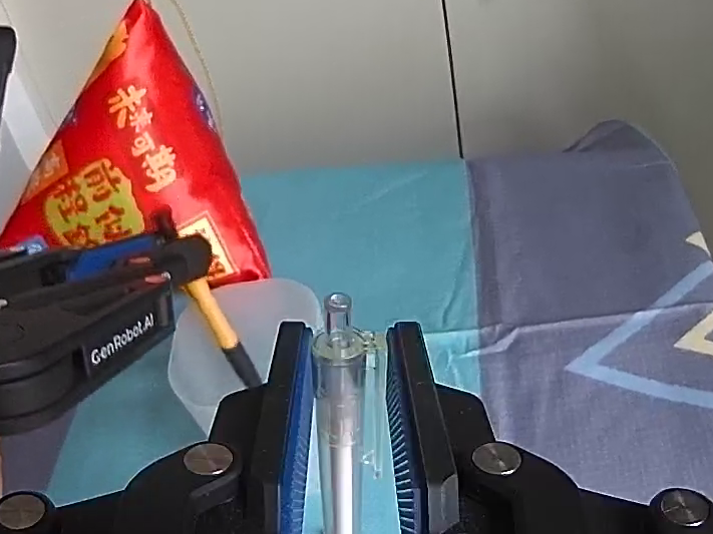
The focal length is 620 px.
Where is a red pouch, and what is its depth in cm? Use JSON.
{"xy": [138, 144], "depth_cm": 36.2}
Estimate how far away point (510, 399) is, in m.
0.310
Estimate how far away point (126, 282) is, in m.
0.186
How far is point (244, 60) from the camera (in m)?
0.683
